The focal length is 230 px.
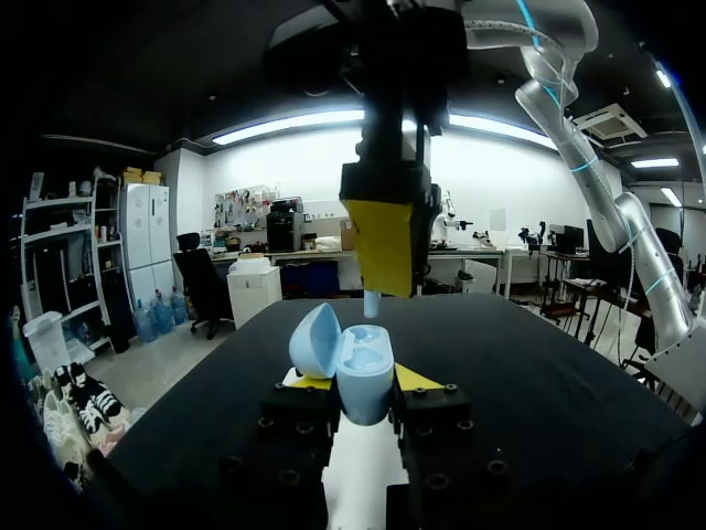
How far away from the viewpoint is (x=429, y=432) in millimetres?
65

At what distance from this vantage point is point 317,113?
2232 mm

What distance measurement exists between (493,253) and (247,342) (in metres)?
2.372

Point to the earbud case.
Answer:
(362, 371)

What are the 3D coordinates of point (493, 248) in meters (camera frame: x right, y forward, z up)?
(1.313, 2.198, 0.308)

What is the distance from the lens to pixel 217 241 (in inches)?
117.33

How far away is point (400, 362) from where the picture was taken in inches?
13.11

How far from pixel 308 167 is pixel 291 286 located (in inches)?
65.18

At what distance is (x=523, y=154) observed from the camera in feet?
8.831

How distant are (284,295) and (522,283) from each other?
11.220 feet

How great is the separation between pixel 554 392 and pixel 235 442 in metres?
0.382

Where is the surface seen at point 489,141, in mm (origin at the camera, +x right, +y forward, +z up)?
(1795, 2707, 2038)

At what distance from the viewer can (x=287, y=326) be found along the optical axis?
1.564ft

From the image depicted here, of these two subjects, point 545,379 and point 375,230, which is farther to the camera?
point 545,379

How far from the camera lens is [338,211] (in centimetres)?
297.8

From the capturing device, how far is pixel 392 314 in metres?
0.538

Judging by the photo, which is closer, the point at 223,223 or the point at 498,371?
the point at 498,371

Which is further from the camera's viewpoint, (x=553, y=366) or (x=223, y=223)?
(x=223, y=223)
